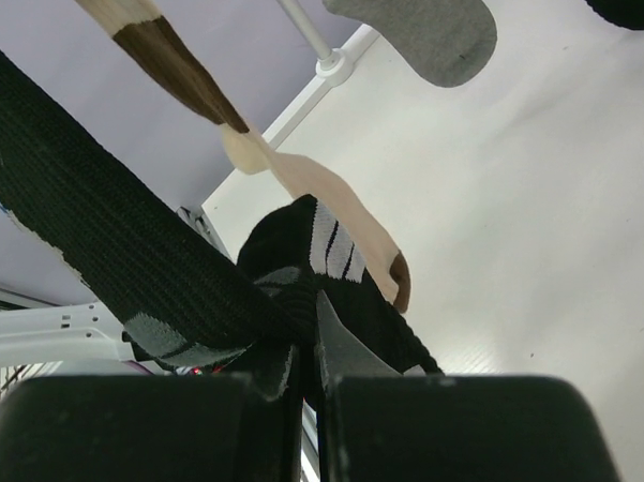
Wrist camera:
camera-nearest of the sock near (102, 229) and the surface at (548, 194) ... The sock near (102, 229)
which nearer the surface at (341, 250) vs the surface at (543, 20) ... The surface at (341, 250)
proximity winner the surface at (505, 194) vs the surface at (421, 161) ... The surface at (505, 194)
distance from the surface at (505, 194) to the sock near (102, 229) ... 17.3 inches
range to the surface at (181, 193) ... 30.8 inches
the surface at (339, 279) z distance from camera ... 6.4 inches
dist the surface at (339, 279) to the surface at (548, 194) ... 14.1 inches
